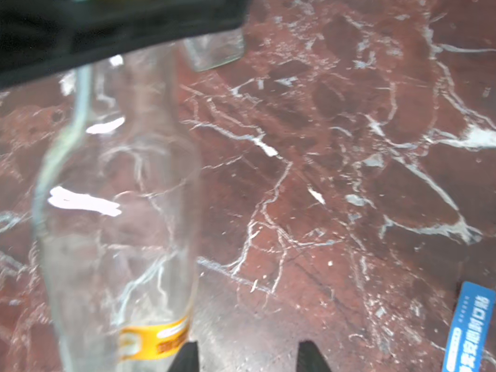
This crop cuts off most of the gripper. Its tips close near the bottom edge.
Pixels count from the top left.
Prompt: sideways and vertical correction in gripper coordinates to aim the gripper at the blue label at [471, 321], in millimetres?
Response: right: 148 millimetres, down: 85 millimetres

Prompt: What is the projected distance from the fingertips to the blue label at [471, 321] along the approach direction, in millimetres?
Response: roughly 87 millimetres

